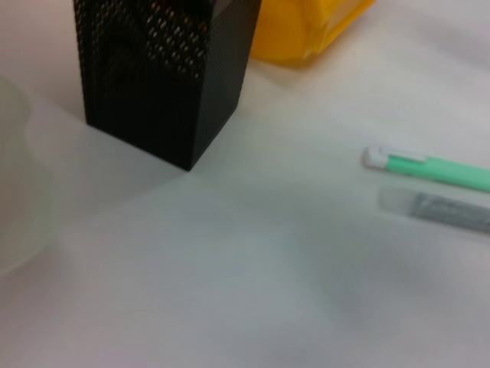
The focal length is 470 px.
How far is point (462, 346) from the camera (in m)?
0.239
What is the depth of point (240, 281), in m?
0.239
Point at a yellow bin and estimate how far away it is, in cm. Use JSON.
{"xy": [295, 28], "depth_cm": 31.4}
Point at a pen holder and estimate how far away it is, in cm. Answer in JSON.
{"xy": [164, 61], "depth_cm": 22.5}
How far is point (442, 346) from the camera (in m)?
0.237
